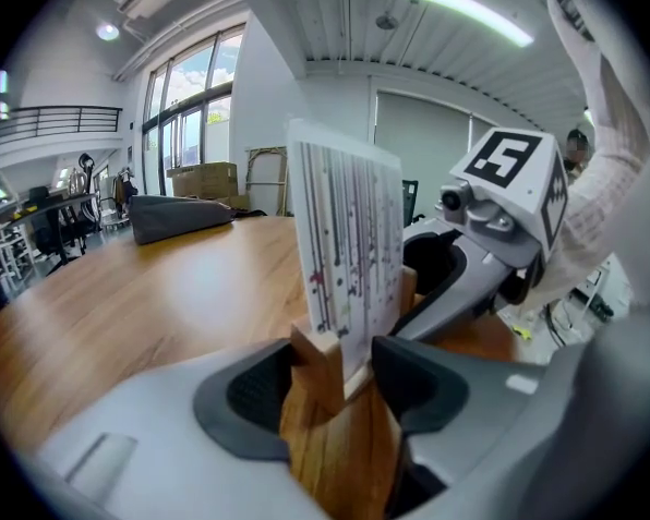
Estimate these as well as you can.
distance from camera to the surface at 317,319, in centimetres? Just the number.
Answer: 7.2
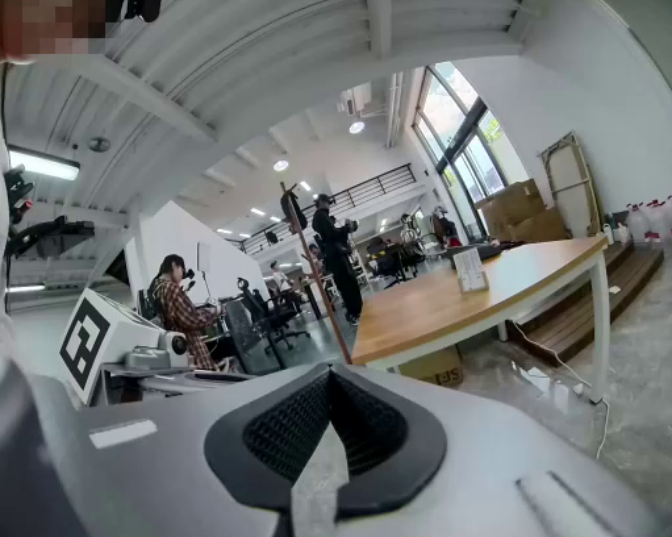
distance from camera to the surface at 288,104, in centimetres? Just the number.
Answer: 152.9
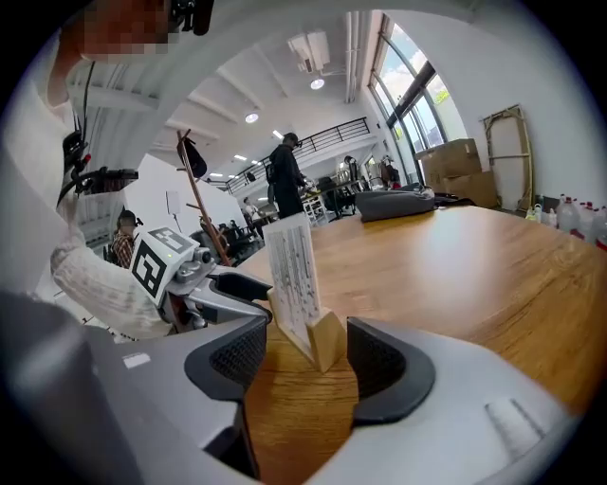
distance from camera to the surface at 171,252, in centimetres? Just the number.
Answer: 13.2
